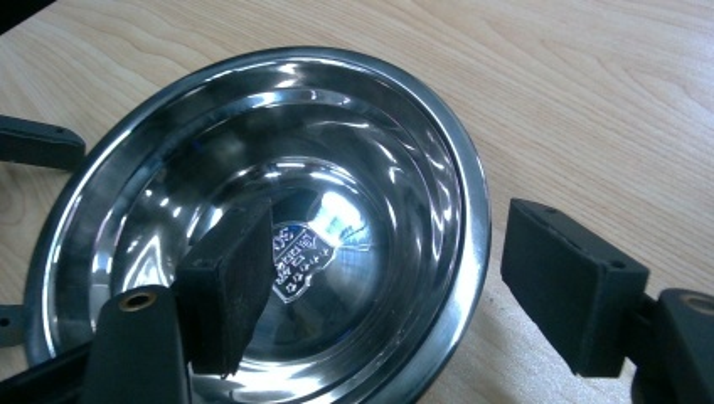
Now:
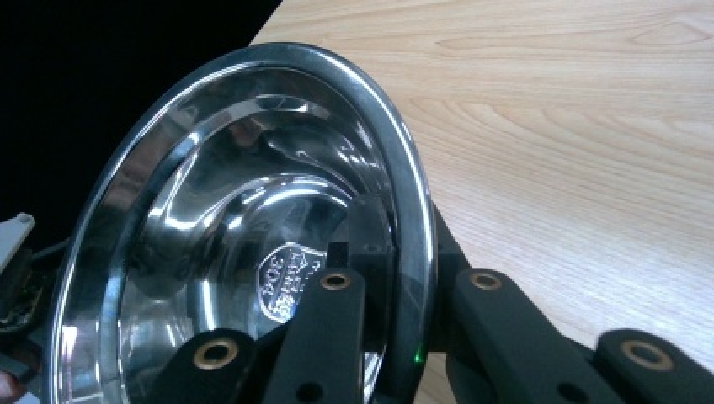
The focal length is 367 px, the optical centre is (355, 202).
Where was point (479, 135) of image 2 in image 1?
[665, 121]
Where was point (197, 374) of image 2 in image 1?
on the gripper
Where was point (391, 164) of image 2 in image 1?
moved
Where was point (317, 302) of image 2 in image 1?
on the gripper
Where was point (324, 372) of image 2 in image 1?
on the gripper
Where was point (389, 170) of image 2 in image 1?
moved
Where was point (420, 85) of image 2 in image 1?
[554, 24]
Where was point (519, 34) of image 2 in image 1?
[711, 3]
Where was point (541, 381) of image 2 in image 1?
on the gripper
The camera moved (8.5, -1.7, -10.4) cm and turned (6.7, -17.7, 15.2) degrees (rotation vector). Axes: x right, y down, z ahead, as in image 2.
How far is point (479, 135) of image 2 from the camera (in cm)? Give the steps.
Match in image 1: (665, 121)
Lens distortion: small
With the camera's turn undone = (665, 121) rotated by (-6.7, 17.7, -15.2) degrees = (870, 18)
Shift in x = 870 − 479 = 391 px
Pixels from centre = 870 − 355 = 515 px
Depth = (focal length × move right − pixels from centre × move ahead) / shift = (367 × 8.5 − 515 × (-10.4)) / 391 = (3119.5 − (-5356)) / 391 = 8475.5 / 391 = 21.7 cm
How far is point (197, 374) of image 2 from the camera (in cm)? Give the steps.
Match in image 1: it moves with the camera, so can't triangulate
Estimated depth ≈ 5.3 cm
